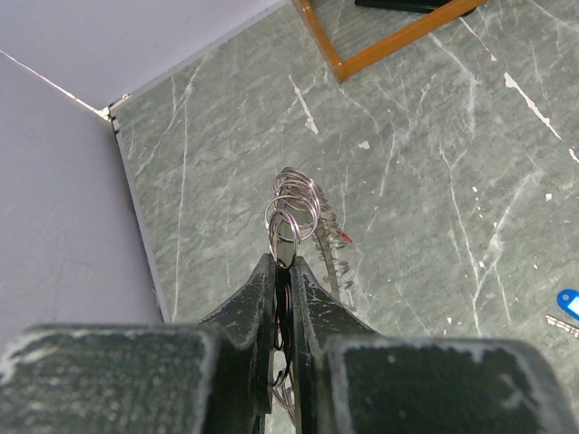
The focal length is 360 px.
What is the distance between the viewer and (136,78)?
0.587m

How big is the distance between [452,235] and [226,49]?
1.397 feet

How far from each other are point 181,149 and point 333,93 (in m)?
0.236

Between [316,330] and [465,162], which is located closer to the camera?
[316,330]

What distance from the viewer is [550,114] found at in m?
0.387

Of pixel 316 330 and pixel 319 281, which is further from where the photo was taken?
pixel 319 281

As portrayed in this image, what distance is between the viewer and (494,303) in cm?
35.9

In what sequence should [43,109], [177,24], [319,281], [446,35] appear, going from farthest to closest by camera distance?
[177,24], [43,109], [446,35], [319,281]

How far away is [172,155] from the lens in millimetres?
530

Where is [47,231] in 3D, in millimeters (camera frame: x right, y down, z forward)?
(-273, 17, 396)

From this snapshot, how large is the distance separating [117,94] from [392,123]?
461mm

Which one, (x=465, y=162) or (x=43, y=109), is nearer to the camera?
(x=465, y=162)

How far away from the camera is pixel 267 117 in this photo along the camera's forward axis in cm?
49.6

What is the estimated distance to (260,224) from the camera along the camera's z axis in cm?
45.9

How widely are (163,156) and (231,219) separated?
159 mm

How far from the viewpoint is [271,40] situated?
528 mm

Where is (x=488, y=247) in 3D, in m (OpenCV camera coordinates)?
(0.210, 0.032, 0.373)

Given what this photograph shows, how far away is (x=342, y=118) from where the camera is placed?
461 millimetres

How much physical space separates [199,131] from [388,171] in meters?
0.281

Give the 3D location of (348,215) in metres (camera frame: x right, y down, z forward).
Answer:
(0.070, -0.002, 0.427)

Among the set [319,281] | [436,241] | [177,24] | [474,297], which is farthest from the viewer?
[177,24]

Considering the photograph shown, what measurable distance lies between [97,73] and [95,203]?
217 mm

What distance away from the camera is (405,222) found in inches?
15.95
